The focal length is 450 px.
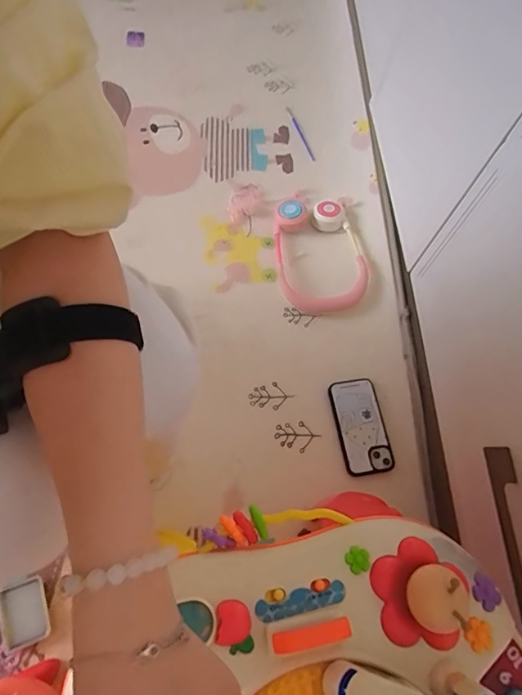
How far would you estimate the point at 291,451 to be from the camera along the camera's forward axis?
0.694 m

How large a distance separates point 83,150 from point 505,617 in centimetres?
44.1

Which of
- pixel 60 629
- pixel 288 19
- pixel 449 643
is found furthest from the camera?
pixel 288 19

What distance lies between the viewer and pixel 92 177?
22.5 cm

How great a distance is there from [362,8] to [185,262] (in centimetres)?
80.0

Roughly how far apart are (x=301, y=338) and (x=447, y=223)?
312 mm

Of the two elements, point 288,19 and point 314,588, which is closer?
point 314,588

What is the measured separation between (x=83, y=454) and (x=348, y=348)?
591 millimetres

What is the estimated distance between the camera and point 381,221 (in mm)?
864

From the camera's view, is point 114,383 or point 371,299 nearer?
point 114,383

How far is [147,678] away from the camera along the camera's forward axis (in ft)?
0.636

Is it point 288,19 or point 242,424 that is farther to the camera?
point 288,19

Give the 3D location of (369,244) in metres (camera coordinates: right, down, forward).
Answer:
(0.207, -0.198, 0.867)

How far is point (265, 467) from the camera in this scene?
675 millimetres

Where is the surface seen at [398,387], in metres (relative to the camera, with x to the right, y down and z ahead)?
(0.218, 0.063, 0.724)

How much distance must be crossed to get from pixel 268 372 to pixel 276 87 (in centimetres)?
71.6

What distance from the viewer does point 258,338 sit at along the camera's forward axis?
77.8 cm

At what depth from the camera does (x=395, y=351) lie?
2.467 feet

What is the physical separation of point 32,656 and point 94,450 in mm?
511

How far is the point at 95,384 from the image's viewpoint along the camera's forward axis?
230mm

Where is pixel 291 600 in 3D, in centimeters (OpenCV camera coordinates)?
(2.3, 19.1, 34.3)

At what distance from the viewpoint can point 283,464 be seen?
68.2 cm

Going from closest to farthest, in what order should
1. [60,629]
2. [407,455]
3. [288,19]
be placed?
1. [60,629]
2. [407,455]
3. [288,19]
